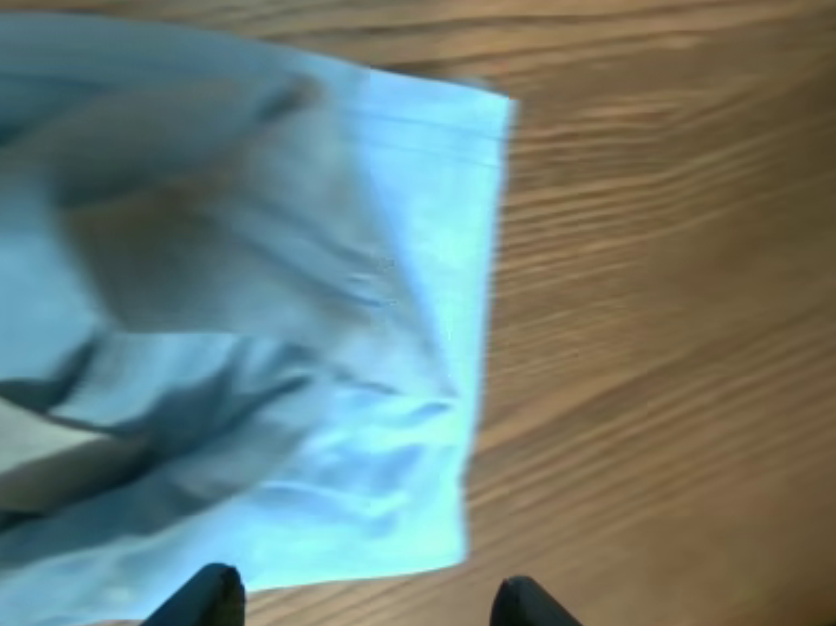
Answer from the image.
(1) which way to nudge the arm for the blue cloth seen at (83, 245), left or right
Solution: My answer: left.
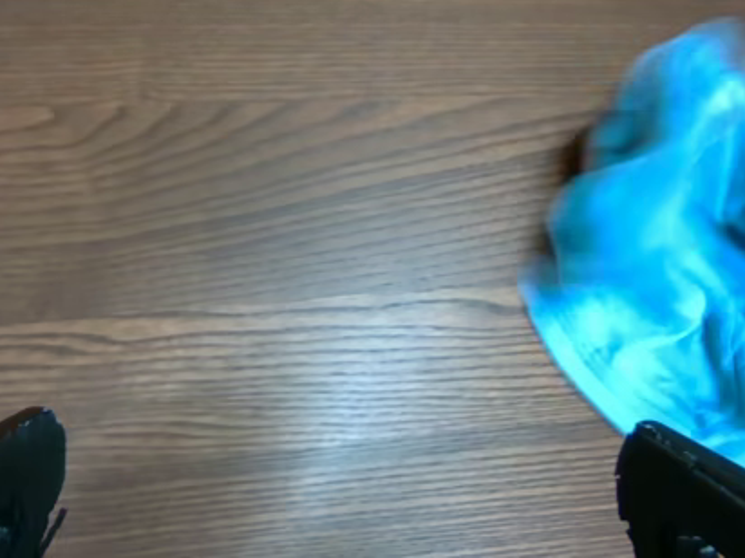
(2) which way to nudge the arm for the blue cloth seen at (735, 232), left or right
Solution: My answer: right.
